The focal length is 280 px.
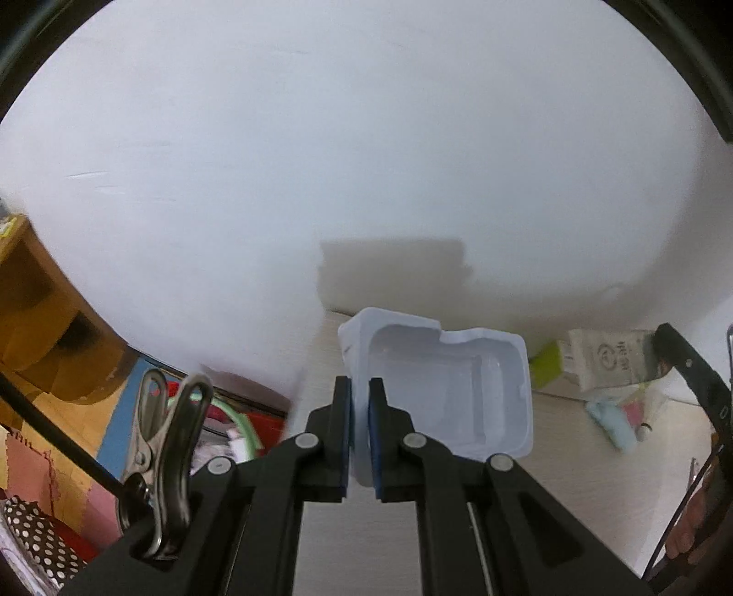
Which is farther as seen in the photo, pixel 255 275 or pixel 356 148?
pixel 255 275

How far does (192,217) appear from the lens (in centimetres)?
22.4

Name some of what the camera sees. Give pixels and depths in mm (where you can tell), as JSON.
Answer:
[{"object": "pale blue packet", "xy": [613, 422]}, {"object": "pale wooden table", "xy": [375, 541], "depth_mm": 171}, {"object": "wooden shelf", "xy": [41, 311]}, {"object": "white plastic tray", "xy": [458, 390], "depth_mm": 156}]

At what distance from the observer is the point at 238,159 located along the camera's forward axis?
16.9 cm

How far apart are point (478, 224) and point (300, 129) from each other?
0.133m

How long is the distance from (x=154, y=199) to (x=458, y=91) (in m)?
0.276

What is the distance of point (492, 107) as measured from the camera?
0.107 metres

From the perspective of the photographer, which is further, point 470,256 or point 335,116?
point 470,256

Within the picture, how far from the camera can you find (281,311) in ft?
1.083

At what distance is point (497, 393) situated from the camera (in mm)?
153

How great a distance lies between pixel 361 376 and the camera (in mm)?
116

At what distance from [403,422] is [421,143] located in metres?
0.145

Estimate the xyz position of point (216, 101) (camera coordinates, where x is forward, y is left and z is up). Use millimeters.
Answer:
(129, 92, 139)

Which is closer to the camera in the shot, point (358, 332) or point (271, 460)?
point (271, 460)

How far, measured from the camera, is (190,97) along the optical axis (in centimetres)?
12.5

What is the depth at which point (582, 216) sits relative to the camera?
5.47 inches

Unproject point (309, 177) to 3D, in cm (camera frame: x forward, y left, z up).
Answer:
(17.4, 3.2, 9.2)

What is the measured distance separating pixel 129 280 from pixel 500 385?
546 mm
